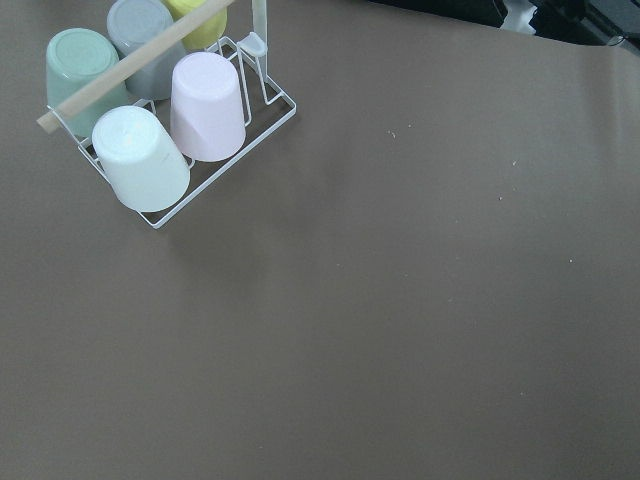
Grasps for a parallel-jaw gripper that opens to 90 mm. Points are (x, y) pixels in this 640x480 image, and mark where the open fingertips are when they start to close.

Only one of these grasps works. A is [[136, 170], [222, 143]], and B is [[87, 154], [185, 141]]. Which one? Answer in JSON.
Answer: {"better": "B", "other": "finger_hits_object"}

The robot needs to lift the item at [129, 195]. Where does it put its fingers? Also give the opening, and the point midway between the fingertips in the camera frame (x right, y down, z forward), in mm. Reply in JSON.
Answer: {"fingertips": [[96, 180], [182, 135]], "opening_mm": 85, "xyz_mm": [-161, -77, 418]}

